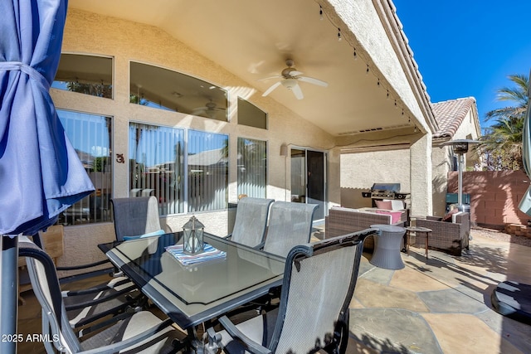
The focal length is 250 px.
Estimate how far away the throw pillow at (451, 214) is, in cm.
479.3
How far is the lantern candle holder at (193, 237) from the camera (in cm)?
217.6
